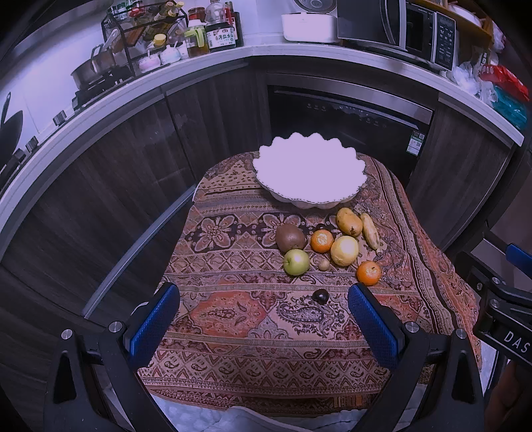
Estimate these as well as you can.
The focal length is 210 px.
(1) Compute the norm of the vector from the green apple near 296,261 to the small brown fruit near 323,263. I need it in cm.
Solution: ~5.6 centimetres
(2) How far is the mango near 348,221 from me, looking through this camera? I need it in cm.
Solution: ~39.7 centimetres
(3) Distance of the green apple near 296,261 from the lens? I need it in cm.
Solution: ~34.7 centimetres
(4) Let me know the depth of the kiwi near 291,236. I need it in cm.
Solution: ~37.6 centimetres
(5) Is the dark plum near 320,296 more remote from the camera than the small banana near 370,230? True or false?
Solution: false
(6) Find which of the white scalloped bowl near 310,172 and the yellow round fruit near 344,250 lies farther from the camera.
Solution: the white scalloped bowl
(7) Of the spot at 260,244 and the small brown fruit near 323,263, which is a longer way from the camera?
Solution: the spot at 260,244
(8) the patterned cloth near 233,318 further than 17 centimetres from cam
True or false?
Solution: true
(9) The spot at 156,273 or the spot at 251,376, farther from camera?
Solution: the spot at 156,273
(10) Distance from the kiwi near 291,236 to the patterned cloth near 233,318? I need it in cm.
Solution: ~18.2 centimetres
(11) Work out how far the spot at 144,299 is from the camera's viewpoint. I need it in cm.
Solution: ~60.8 centimetres
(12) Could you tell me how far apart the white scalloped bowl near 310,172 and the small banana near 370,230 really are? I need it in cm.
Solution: ~23.9 centimetres
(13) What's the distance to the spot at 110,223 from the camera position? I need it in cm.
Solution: ~41.6 centimetres
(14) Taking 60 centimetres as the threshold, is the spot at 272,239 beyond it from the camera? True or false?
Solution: false
